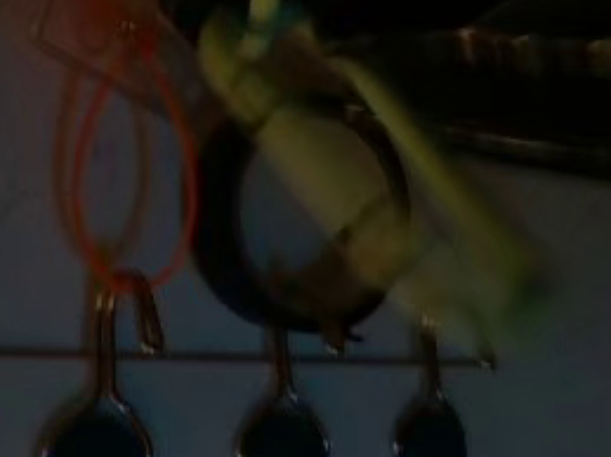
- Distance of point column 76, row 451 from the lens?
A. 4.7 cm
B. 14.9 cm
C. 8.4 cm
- B.
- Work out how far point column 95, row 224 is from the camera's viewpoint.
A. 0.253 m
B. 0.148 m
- B.
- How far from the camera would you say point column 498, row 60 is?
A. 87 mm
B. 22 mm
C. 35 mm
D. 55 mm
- A.
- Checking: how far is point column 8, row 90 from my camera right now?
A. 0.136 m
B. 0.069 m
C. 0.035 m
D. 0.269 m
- A.
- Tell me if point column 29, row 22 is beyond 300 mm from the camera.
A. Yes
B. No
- B.
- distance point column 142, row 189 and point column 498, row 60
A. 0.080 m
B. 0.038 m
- A.
